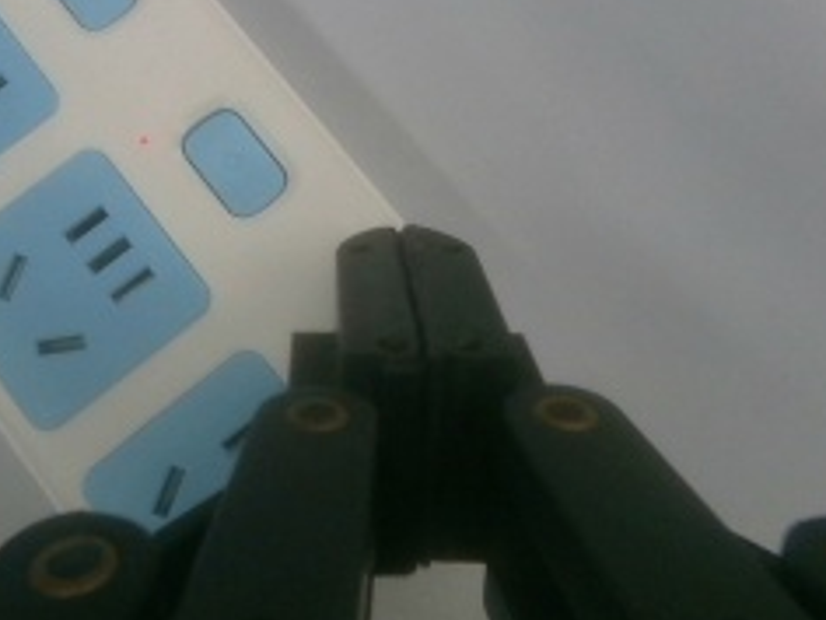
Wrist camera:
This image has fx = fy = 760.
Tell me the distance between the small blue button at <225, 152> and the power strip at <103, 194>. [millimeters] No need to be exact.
21 mm.
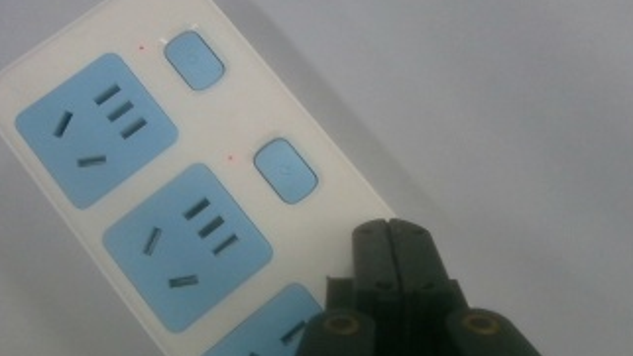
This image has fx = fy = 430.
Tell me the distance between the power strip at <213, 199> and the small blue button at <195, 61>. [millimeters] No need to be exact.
41 mm.
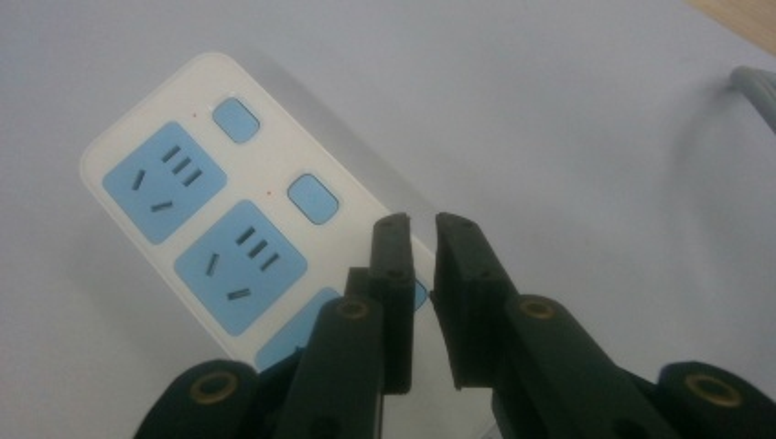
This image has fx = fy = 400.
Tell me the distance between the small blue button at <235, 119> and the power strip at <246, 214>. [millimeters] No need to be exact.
36 mm.
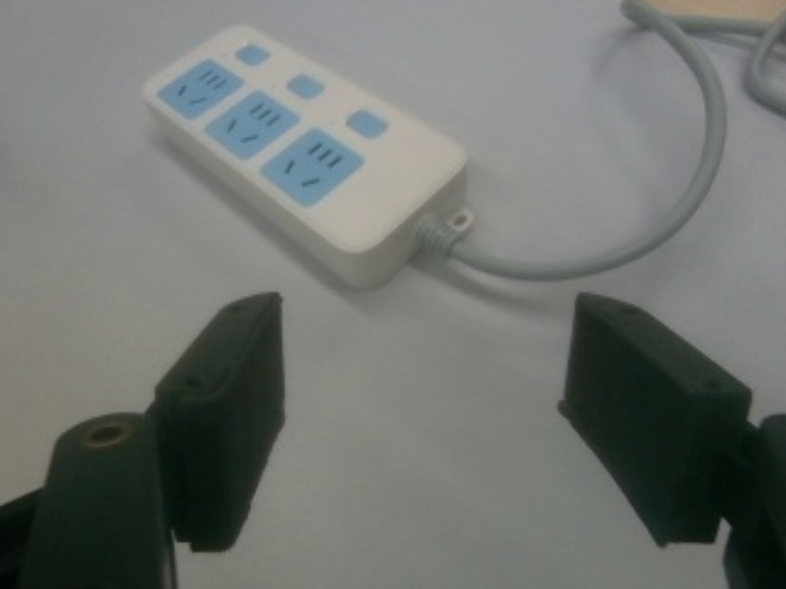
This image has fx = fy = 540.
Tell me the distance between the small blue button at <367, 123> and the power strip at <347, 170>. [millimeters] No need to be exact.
28 mm.
